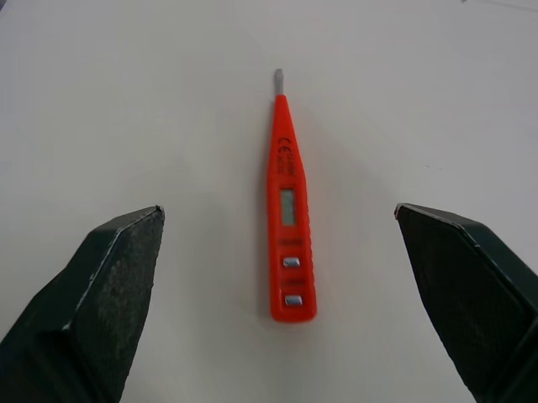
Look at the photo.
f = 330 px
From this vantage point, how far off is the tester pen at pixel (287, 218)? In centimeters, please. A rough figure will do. 14 centimeters.
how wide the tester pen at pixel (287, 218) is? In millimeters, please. 16 millimeters.
